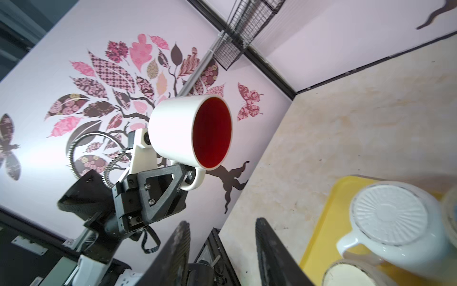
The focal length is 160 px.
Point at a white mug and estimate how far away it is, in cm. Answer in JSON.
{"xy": [189, 121], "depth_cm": 16.5}
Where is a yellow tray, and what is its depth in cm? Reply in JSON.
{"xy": [321, 254], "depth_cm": 31.5}
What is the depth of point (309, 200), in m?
0.408
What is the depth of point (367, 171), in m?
0.333
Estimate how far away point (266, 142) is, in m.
0.816
